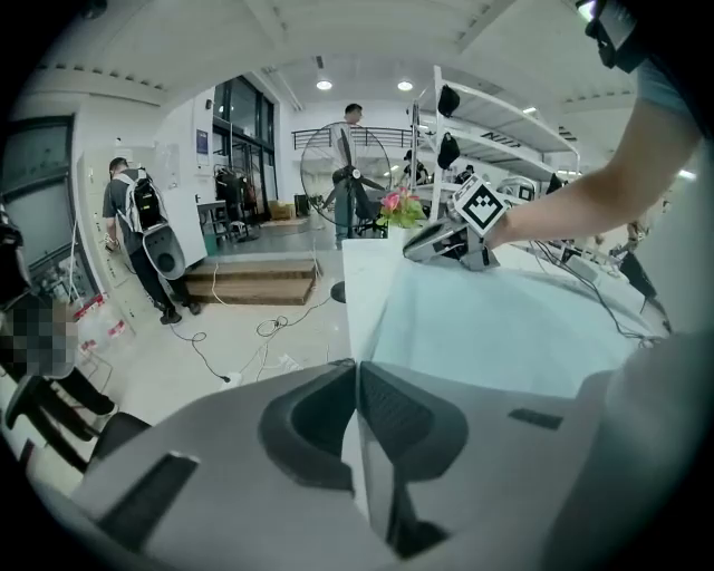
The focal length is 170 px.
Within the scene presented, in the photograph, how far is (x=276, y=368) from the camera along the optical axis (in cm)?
88.0

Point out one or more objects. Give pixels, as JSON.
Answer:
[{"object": "towel", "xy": [501, 322]}]

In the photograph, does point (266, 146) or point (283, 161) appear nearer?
point (266, 146)

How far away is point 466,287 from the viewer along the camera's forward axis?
21.6cm

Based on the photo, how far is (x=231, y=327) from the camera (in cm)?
115.7

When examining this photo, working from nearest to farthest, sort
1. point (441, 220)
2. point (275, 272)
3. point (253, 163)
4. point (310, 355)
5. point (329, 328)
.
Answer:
point (441, 220)
point (310, 355)
point (329, 328)
point (275, 272)
point (253, 163)

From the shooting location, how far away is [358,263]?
0.292 m

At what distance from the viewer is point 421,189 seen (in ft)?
4.794

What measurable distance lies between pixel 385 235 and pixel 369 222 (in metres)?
0.421

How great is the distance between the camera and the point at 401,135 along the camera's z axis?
5.142m

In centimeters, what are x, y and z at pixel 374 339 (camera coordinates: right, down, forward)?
(1.5, 5.0, 14.1)

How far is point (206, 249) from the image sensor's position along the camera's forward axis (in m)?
1.958

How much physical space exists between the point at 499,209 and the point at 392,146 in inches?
289.32

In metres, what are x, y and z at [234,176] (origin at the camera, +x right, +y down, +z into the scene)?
(-2.278, -1.980, 2.457)

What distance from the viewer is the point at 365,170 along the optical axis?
3.771ft

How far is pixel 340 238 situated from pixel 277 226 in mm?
2435

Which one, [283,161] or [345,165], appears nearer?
[345,165]

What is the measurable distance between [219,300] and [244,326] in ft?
1.821
